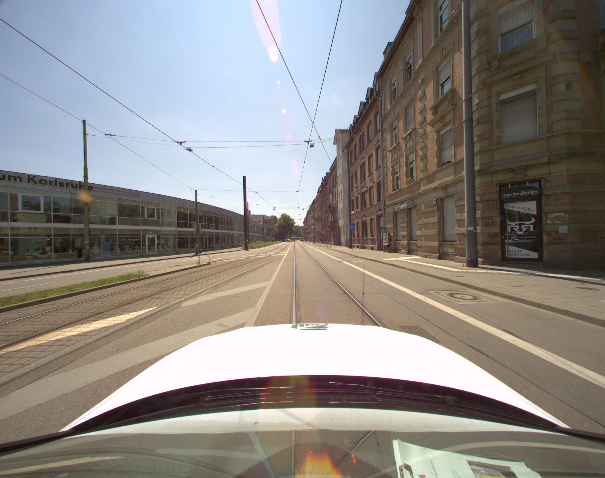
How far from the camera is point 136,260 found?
21013 millimetres

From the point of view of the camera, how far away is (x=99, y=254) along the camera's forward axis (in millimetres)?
22499

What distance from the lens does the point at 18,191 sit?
1851 centimetres

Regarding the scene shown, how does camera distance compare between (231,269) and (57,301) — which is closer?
(57,301)

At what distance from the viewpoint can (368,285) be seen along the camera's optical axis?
723cm

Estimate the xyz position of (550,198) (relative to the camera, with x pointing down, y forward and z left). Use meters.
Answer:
(-1.41, 8.34, -8.99)

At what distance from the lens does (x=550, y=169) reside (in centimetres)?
835

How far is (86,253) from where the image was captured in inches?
786

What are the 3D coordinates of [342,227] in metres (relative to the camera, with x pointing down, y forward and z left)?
(-1.74, 39.17, -6.11)

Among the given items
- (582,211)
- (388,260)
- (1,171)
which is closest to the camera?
(582,211)

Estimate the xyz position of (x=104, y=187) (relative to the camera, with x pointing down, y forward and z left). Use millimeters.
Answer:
(-4829, 22110, 19750)

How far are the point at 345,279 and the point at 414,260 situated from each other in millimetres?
6191

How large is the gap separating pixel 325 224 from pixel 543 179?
167 feet

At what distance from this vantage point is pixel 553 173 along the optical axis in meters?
8.29

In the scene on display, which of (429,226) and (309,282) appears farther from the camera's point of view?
(429,226)

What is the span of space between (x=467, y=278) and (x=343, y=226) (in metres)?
30.4

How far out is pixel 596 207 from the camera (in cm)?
808

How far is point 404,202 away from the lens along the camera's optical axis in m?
16.1

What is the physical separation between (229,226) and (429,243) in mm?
36878

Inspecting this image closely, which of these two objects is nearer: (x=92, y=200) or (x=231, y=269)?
(x=231, y=269)

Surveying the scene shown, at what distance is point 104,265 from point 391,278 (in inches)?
812

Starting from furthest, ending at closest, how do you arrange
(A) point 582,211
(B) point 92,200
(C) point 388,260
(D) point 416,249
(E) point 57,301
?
(B) point 92,200, (D) point 416,249, (C) point 388,260, (A) point 582,211, (E) point 57,301

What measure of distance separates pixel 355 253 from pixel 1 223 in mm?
27809
